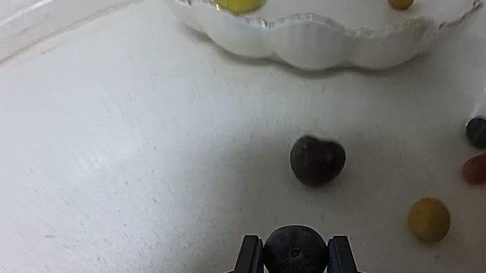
In the wrist camera image, does the small dull yellow round fruit near 429,220 need to be moved right or left to be at the dark purple heart-shaped plum?
Answer: Left
Is the dark purple heart-shaped plum too wide for the fingers, given they open to 50 mm?
Answer: No
If the robot picked up the dark purple heart-shaped plum and carried it over to the small dull yellow round fruit near 429,220, would it move up or down in the image?
Answer: Down
